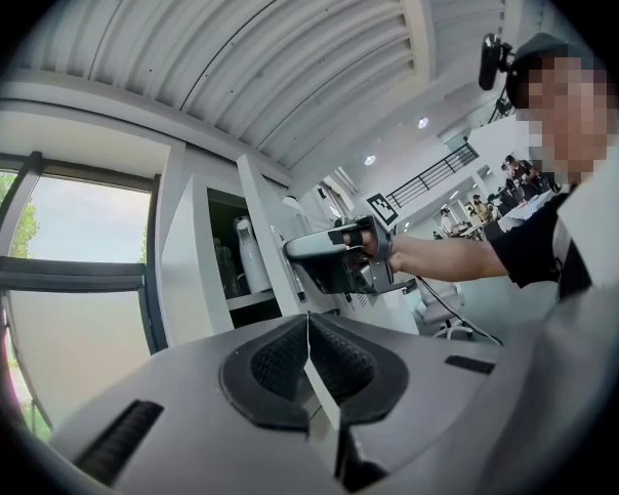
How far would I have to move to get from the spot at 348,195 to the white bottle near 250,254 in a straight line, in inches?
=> 263.6 in
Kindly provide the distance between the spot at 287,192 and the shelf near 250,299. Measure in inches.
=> 61.3 in
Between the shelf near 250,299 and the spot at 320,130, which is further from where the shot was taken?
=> the spot at 320,130
